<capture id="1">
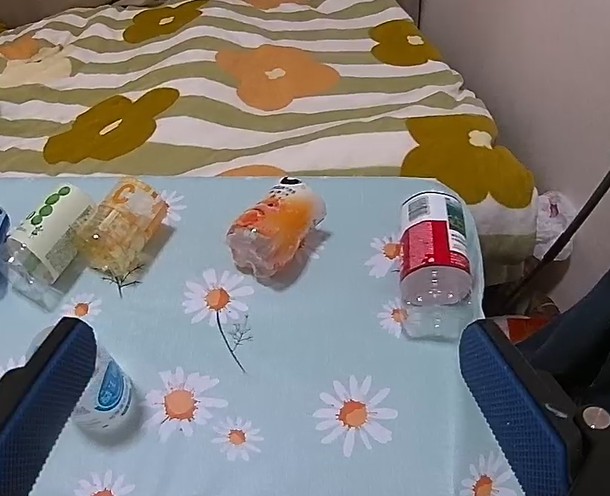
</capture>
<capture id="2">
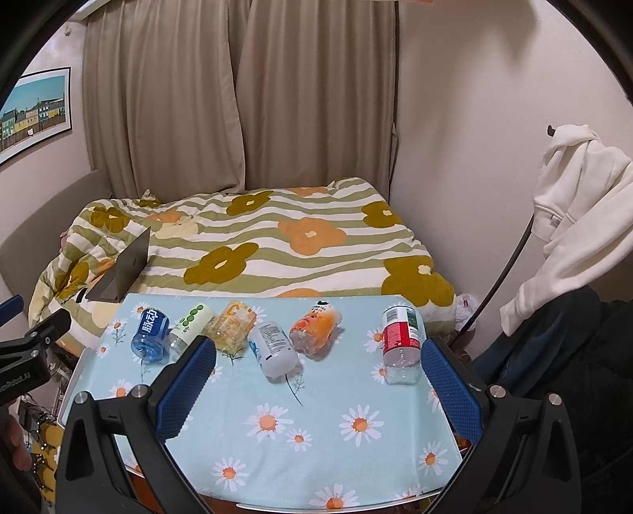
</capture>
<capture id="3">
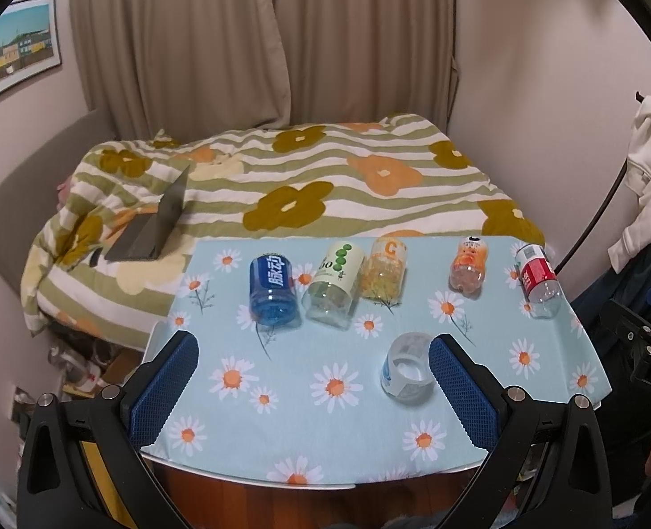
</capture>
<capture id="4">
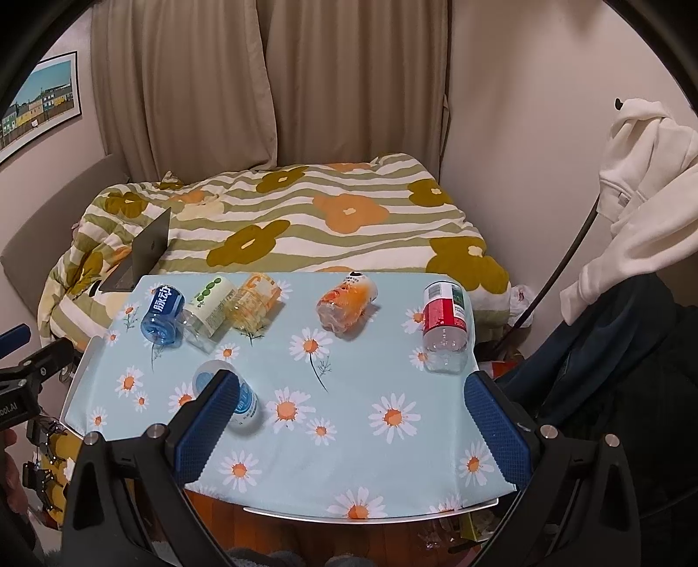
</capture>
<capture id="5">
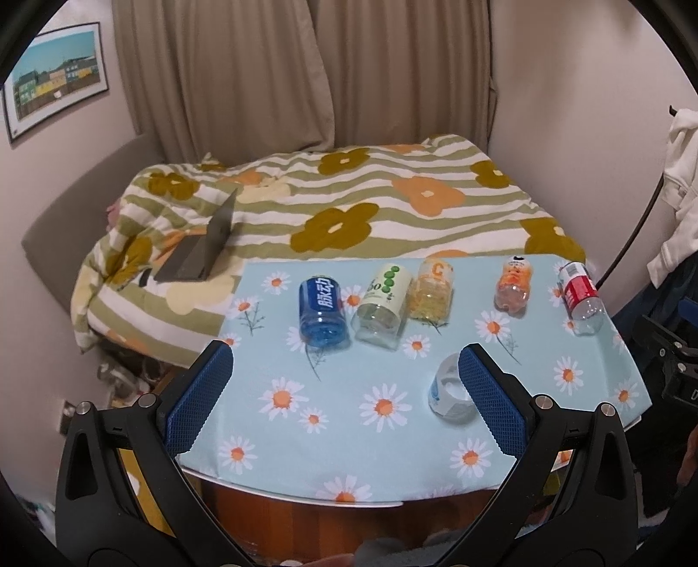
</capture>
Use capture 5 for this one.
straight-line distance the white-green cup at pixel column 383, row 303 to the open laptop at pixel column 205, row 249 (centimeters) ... 59.5
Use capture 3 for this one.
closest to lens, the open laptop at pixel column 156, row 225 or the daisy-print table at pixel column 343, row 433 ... daisy-print table
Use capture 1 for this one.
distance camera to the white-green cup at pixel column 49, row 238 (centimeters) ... 34.7
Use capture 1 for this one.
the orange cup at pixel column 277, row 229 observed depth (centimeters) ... 37.0
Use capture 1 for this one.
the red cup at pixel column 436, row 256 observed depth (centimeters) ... 35.4
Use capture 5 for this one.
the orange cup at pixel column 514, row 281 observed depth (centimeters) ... 35.7
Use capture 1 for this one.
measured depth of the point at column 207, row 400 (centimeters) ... 32.6
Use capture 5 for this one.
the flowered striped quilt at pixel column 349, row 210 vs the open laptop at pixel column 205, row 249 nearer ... open laptop
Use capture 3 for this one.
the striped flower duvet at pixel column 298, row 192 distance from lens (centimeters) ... 91.5
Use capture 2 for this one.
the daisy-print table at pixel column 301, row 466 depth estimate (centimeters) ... 25.1
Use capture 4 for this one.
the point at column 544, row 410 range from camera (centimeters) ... 34.6
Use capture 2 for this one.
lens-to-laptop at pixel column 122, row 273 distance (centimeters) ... 69.9
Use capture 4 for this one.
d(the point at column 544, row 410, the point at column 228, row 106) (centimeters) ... 177.2
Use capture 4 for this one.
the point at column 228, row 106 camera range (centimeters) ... 108.7
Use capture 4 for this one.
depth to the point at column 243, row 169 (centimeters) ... 139.2
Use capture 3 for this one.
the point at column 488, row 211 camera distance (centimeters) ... 69.3
